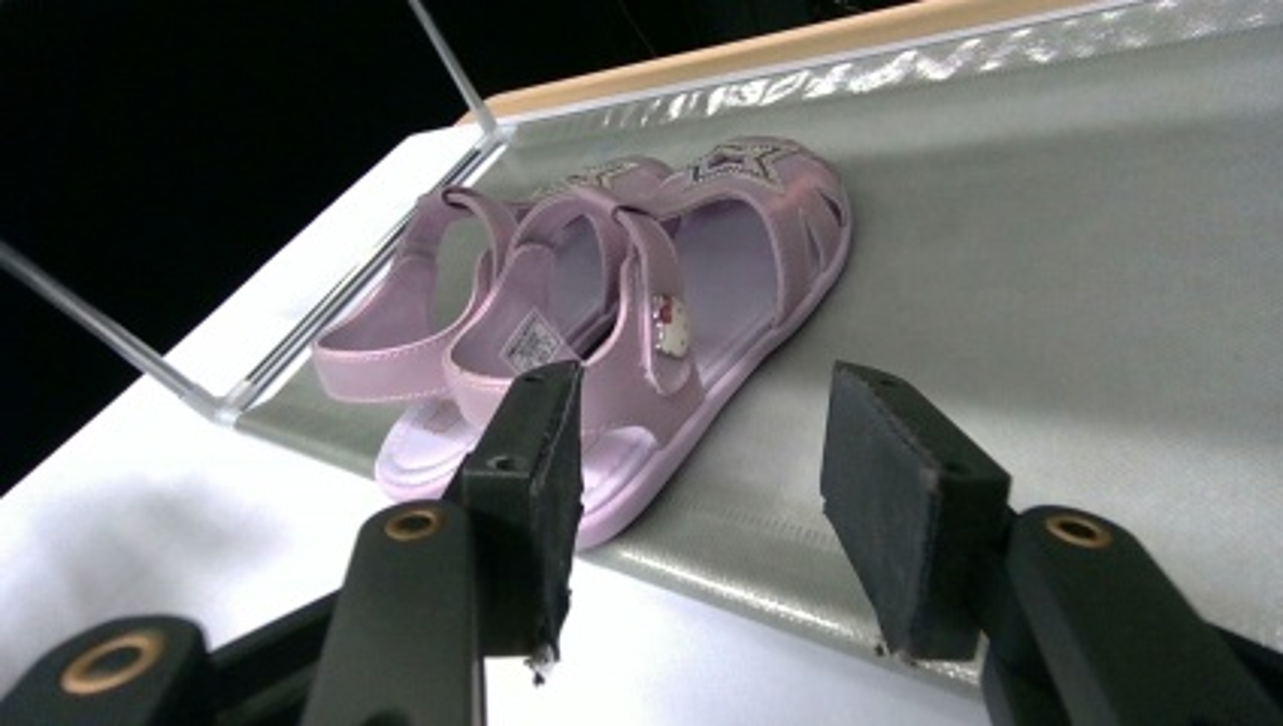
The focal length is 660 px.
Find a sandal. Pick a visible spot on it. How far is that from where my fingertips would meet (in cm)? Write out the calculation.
Where the fingertips would meet: at (692, 401), depth ≈ 11.2 cm
Sandal: at (727, 276), depth ≈ 24.7 cm
Forward = object depth - fingertip depth = 24.7 - 11.2 = 13.5 cm
Right of the fingertips ≈ 2.4 cm
Down from the fingertips ≈ -3.9 cm
Total distance = √(forward² + right² + down²) = √(13.5² + 2.4² + (-3.9)²) = 14.3 cm
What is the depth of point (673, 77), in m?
0.396
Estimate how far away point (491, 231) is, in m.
0.204
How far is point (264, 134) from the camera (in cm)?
81.0
